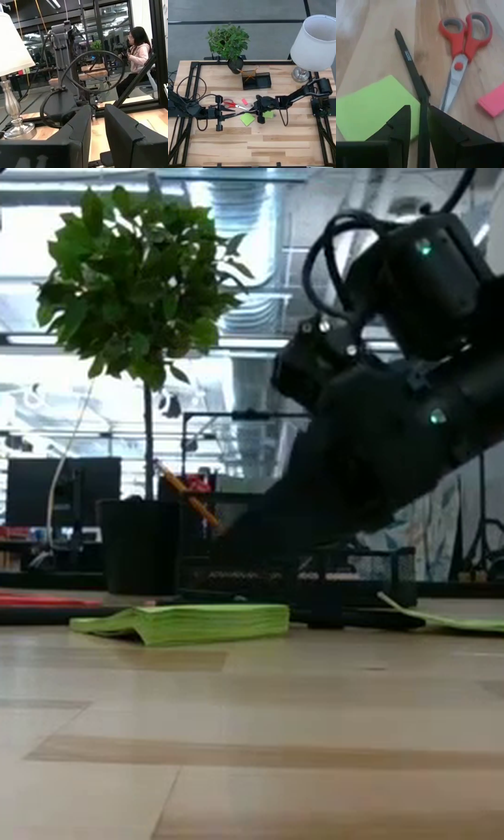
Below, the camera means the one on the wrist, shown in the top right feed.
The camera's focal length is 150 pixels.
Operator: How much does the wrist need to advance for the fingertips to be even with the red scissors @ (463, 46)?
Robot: Approx. 10.6 cm
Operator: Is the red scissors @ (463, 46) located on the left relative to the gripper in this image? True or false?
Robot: False
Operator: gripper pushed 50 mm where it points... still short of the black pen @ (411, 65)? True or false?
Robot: True
